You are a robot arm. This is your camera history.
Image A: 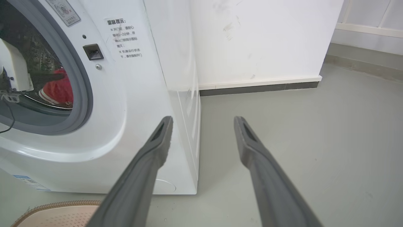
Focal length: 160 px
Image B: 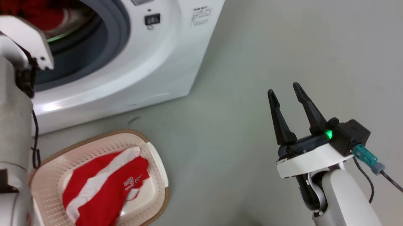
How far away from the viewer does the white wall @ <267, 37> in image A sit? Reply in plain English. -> Somewhere near 73.1 cm.
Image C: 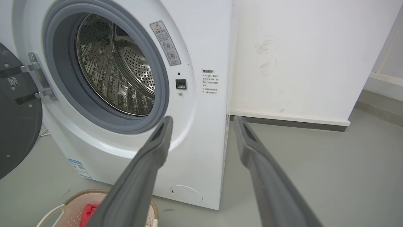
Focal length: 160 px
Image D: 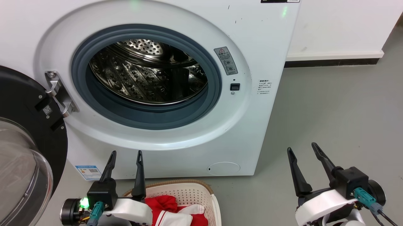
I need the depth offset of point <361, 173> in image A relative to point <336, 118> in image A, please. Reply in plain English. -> That's about -19.6 cm.
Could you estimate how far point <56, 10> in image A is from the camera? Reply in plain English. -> Approximately 18.9 cm.
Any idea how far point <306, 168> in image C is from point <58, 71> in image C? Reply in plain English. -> 98.2 cm
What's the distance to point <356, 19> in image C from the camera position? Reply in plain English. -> Estimated at 61.5 cm.
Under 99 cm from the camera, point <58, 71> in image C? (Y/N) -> Y
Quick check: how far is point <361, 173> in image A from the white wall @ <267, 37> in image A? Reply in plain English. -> Close to 65.1 cm.
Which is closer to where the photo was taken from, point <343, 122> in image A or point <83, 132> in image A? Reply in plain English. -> Point <83, 132> in image A sits closer.
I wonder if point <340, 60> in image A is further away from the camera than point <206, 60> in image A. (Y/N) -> Y
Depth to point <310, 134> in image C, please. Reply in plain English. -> Point <310, 134> in image C sits about 88.1 cm away.
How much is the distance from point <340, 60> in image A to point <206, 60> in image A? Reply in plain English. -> It comes to 98.7 cm.
